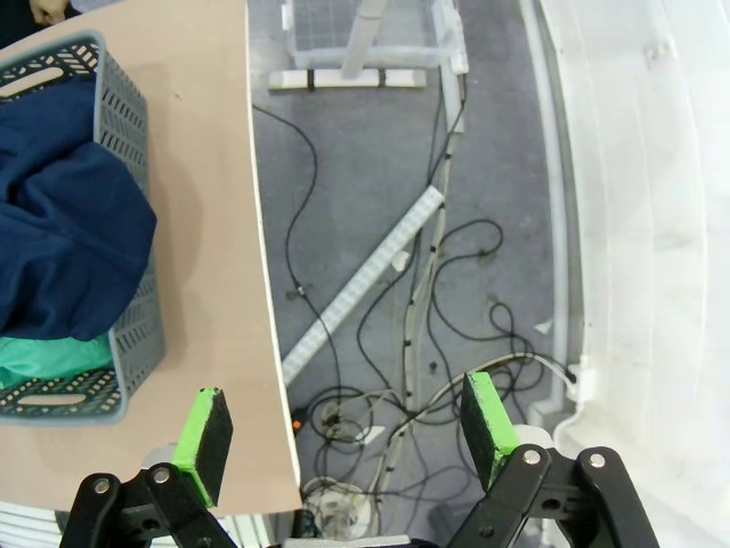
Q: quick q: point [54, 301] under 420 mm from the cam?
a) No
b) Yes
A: b)
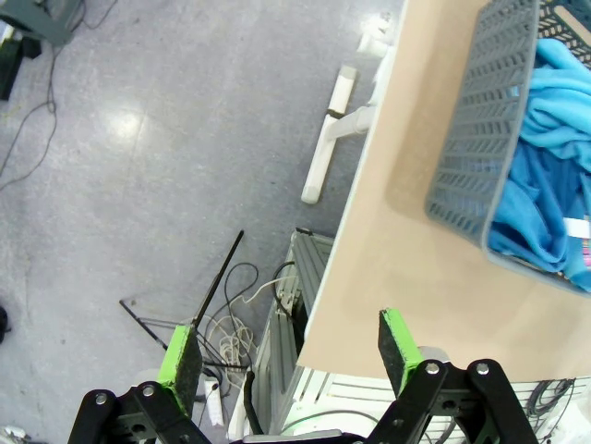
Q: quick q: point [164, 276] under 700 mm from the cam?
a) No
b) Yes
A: a)
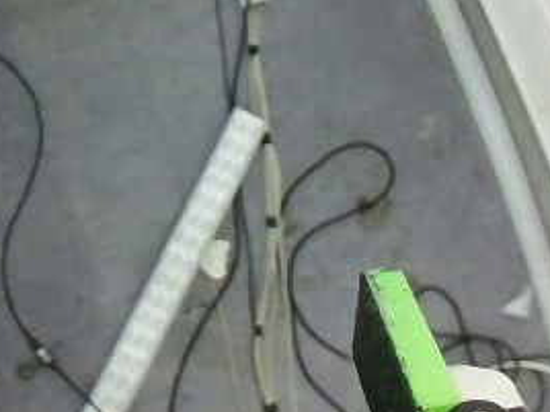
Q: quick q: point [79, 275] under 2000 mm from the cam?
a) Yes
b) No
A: a)
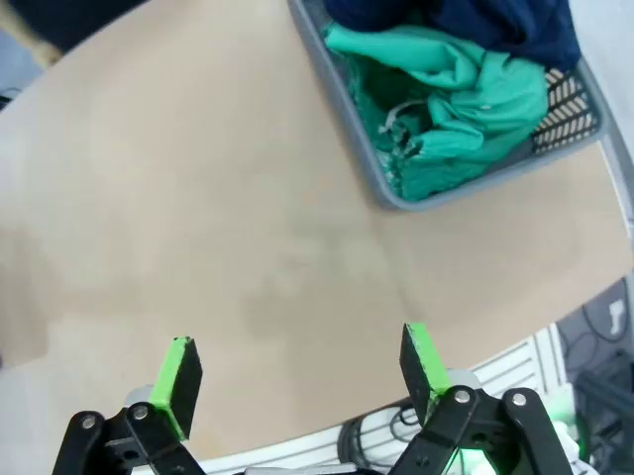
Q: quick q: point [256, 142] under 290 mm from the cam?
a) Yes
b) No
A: b)
